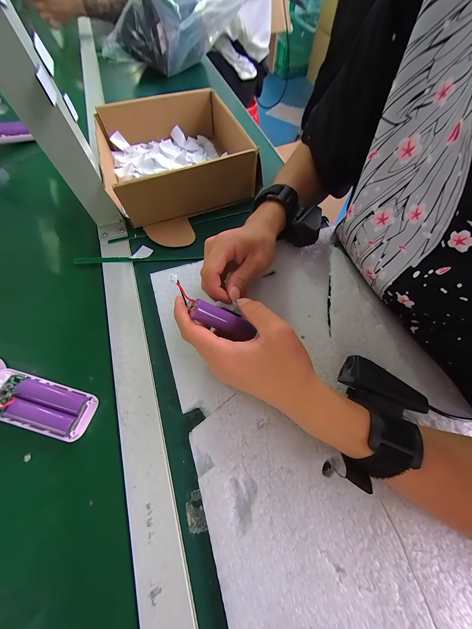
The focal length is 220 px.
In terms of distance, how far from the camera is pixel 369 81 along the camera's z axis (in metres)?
0.195

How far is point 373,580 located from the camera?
0.548 feet

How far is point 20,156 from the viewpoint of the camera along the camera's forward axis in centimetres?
44.5

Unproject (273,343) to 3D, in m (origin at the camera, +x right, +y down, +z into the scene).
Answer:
(0.030, 0.024, 0.171)

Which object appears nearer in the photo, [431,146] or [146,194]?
[431,146]

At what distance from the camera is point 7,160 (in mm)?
447

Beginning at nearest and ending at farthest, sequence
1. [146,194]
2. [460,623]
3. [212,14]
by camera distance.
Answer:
[460,623], [146,194], [212,14]

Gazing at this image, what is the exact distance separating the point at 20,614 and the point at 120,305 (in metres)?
0.286

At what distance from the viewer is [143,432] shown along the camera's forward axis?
0.724ft

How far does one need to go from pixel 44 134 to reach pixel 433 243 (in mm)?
389

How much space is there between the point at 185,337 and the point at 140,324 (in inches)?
4.42

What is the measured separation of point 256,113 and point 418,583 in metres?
1.599

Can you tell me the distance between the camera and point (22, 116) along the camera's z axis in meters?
0.215

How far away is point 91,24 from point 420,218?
1.165m

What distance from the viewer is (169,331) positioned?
0.254 metres

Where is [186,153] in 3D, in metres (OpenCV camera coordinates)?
(-0.084, -0.272, 0.373)

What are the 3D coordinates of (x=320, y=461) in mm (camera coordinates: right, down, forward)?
(79, 138, 203)

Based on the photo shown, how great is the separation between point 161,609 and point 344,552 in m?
0.149

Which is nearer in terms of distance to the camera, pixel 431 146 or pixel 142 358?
pixel 431 146

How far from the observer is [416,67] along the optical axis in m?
0.159

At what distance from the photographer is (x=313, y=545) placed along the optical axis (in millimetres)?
176

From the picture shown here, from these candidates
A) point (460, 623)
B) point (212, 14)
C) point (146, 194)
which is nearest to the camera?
point (460, 623)

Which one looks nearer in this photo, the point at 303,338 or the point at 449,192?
the point at 449,192
